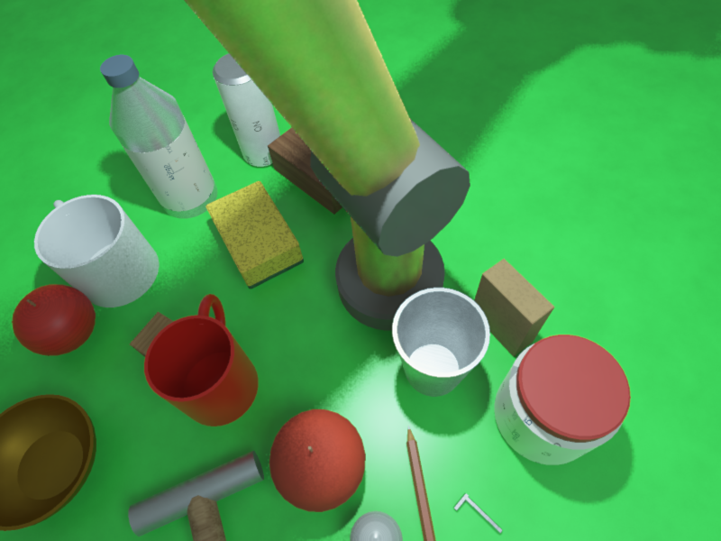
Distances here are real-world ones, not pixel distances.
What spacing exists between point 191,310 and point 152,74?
16.24 inches

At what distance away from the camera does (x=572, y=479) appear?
17.02 inches

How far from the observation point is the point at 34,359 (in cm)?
51.9

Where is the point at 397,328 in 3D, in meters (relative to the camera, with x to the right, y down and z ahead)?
(0.031, 0.049, 0.417)

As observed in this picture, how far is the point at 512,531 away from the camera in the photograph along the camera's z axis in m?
0.415

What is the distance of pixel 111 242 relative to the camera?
1.907ft

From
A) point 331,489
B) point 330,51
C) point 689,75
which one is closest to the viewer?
point 330,51

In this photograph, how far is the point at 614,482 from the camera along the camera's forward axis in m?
0.429

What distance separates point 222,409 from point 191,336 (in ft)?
0.244

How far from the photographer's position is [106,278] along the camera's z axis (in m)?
0.501

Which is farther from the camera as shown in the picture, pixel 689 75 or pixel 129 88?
pixel 689 75

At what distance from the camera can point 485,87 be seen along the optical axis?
685mm

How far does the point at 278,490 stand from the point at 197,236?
0.313 metres

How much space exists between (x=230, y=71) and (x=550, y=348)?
41.8 cm

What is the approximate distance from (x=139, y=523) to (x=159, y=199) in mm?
339

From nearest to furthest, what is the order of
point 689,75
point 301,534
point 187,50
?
1. point 301,534
2. point 689,75
3. point 187,50

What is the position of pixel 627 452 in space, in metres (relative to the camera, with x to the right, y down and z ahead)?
(0.237, 0.161, 0.441)

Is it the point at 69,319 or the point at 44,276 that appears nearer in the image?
the point at 69,319

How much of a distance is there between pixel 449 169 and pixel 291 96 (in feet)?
0.442

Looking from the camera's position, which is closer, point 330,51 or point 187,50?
point 330,51

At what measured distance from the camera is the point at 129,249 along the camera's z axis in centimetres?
50.5

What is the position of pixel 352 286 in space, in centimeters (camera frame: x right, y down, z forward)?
(-0.8, 1.6, 50.1)

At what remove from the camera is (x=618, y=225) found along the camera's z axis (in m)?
0.560
